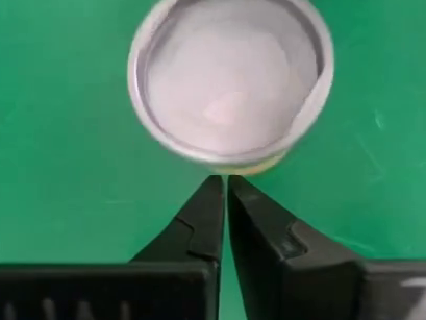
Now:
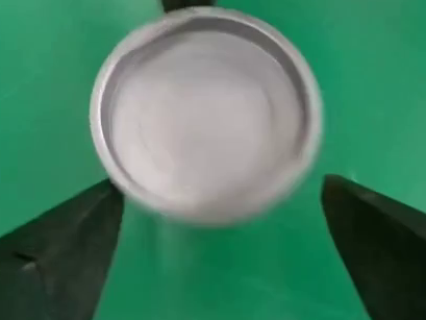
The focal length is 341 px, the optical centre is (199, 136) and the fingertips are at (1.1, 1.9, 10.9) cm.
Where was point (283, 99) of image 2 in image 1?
[298, 47]
